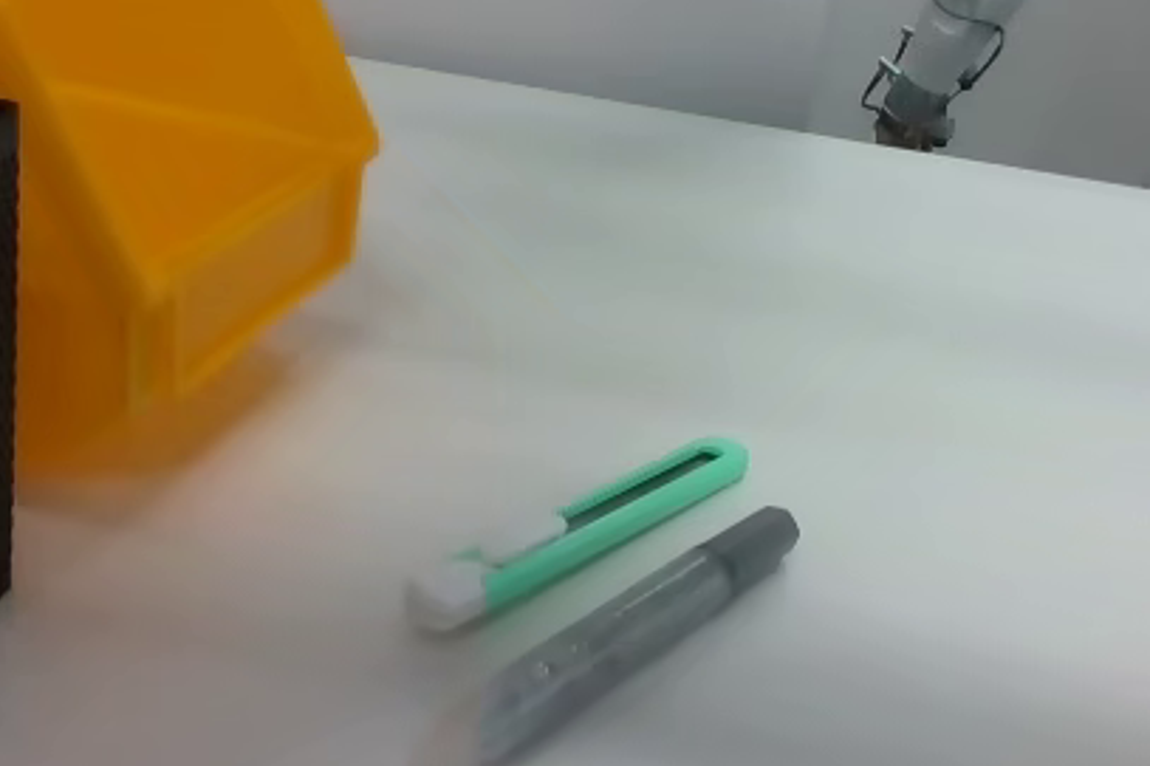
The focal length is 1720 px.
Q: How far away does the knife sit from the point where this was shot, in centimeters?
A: About 40.2cm
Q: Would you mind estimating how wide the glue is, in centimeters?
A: About 1.6cm
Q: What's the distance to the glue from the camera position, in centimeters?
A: About 36.8cm
